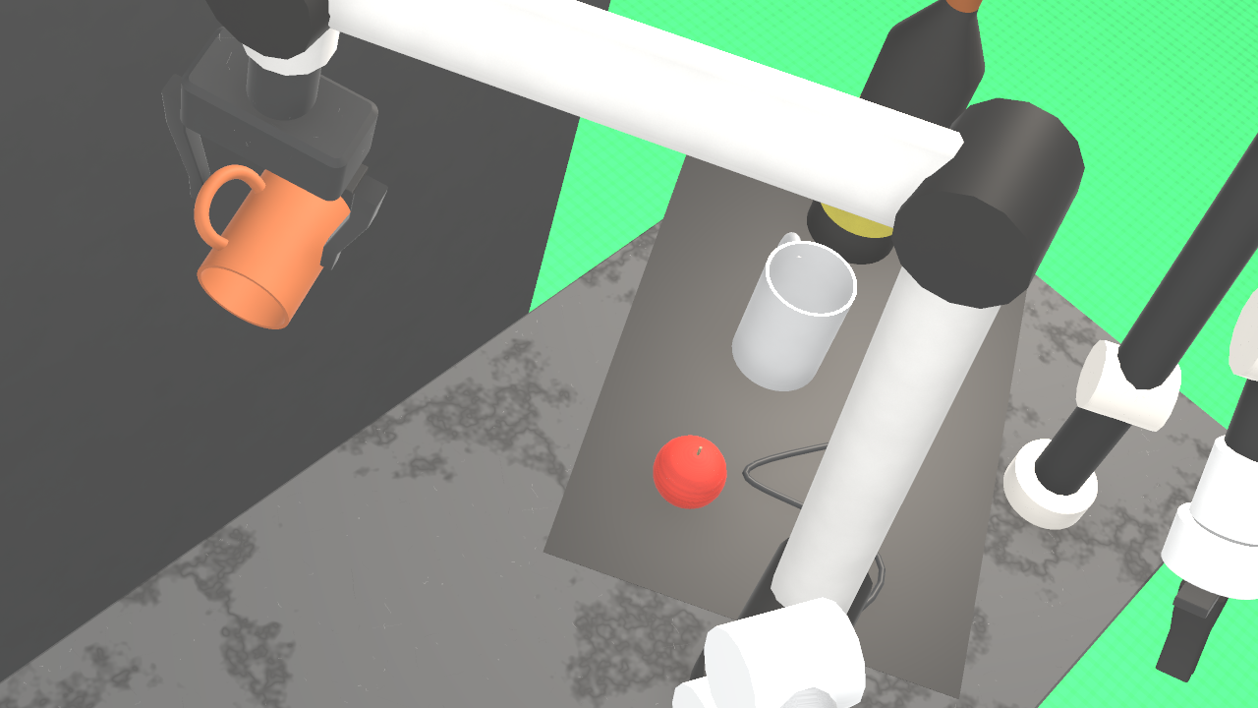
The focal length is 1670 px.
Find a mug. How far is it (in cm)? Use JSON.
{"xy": [788, 332], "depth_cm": 140.4}
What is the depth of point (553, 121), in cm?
196.1
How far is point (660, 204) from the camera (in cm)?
283.1
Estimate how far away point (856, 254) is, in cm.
156.3
